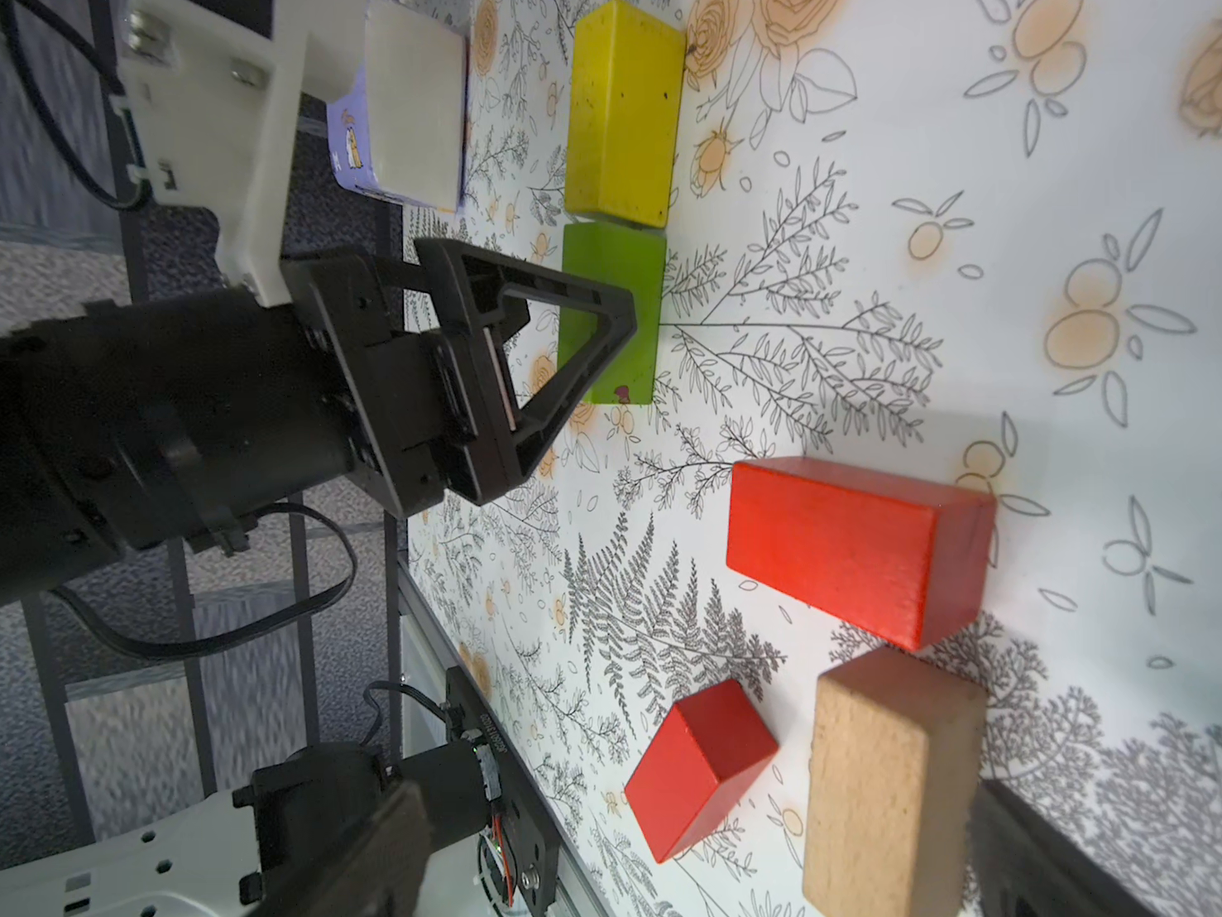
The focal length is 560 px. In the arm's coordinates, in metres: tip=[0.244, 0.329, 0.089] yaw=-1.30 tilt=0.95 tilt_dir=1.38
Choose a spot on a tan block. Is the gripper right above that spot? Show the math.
Tan block: at (888, 810)
Where the gripper would land: (866, 719)
Offset right in the picture ~ 0.005 m
Offset up in the picture ~ -0.018 m
Picture right, in the arm's axes = (cos(yaw), sin(yaw)) = (cos(-1.30), sin(-1.30)) = (0.267, -0.964)
Picture up, in the arm's axes = (-sin(yaw), cos(yaw)) = (0.964, 0.267)
Move = offset right * picture right + offset up * picture up = 0.005 * (0.267, -0.964) + (-0.018) * (0.964, 0.267) = (-0.016, -0.010) m
Goal = tip + move = (0.244, 0.329) + (-0.016, -0.010) = (0.228, 0.319) m
Distance to move = sqrt((-0.016)**2 + (-0.010)**2) = 0.019 m
Lined up (within 0.02 m)? 0.019 < 0.02, so yes
